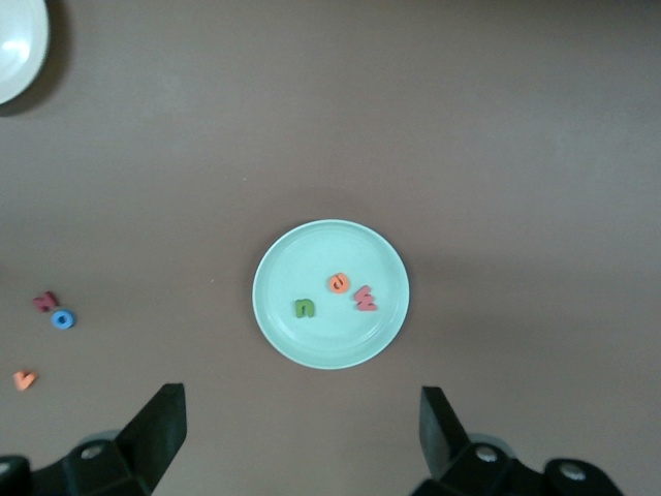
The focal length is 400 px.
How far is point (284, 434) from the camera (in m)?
0.573
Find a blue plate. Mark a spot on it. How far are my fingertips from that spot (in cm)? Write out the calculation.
Where the fingertips would meet: pixel (306, 395), depth ≈ 16.4 cm
Blue plate: pixel (343, 336), depth ≈ 53.8 cm
Forward = object depth - fingertip depth = 53.8 - 16.4 = 37.4 cm
Right of the fingertips ≈ 2.5 cm
Down from the fingertips ≈ 5.7 cm
Straight-line distance = sqrt(forward^2 + right^2 + down^2) = sqrt(37.4^2 + 2.5^2 + 5.7^2) = 37.9 cm
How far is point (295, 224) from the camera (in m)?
0.512
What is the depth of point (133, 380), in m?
0.551
